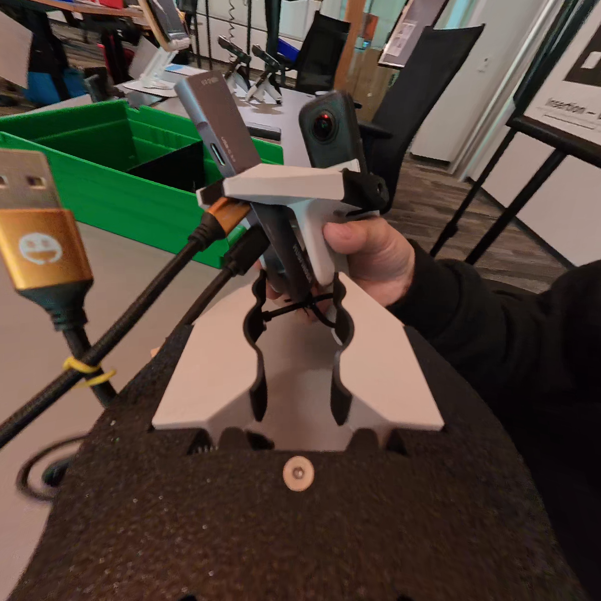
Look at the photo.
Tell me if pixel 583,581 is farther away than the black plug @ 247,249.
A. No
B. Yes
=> B
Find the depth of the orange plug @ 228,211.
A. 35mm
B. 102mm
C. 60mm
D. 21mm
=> B
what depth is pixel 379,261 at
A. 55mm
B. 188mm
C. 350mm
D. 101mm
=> B
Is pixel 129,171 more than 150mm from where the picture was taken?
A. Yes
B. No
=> A
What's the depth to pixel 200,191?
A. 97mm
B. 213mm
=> A
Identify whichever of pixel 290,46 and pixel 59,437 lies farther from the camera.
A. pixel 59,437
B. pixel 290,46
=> B
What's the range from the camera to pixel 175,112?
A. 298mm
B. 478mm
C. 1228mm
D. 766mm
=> D
